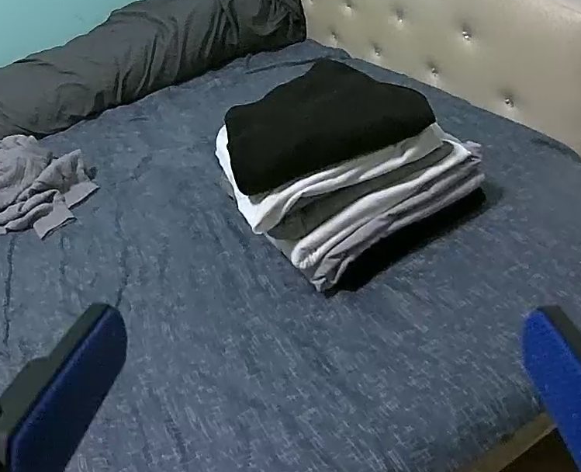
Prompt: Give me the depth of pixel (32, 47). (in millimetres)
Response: 1270 mm

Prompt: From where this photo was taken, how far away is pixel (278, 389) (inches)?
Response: 18.5 in

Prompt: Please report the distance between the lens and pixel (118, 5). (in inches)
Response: 52.2 in

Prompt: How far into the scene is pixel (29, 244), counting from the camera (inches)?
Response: 30.2 in

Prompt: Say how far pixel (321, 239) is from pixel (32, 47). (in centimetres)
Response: 127.9 cm

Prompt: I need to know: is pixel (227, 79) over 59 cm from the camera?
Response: yep

